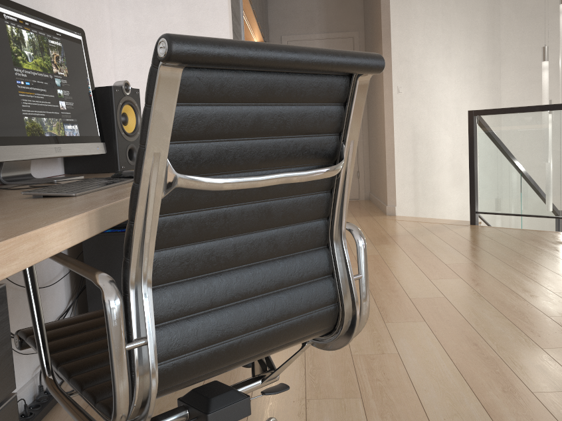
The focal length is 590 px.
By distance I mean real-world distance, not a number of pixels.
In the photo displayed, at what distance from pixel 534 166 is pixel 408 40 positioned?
2.00 m

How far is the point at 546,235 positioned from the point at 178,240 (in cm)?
425

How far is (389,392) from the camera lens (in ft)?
6.38

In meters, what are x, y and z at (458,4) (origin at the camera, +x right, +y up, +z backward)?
(2.00, 2.33, -6.61)

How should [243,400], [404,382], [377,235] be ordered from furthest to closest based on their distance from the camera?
[377,235], [404,382], [243,400]

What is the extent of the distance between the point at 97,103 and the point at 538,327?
78.9 inches

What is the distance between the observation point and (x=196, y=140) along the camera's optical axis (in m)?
0.89

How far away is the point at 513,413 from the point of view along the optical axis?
1.76 meters

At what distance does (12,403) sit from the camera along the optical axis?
2.16 feet

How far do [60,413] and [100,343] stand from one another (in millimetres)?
907

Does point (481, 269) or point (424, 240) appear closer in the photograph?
point (481, 269)

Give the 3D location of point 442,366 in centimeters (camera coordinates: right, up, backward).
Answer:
(58, -56, -213)

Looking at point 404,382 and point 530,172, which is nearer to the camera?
point 404,382

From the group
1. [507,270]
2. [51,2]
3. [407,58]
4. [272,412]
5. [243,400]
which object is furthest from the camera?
[407,58]

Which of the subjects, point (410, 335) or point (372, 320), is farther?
point (372, 320)

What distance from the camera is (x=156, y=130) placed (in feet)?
2.68

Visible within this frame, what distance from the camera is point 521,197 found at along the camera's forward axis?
487 centimetres

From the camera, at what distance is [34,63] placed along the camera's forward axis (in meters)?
1.76

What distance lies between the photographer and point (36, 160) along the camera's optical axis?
206 centimetres

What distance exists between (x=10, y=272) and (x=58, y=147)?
127cm

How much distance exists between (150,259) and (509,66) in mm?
7378

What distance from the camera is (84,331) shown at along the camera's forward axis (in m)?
1.23

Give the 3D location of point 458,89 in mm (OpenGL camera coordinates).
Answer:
(2014, 1376, -6695)
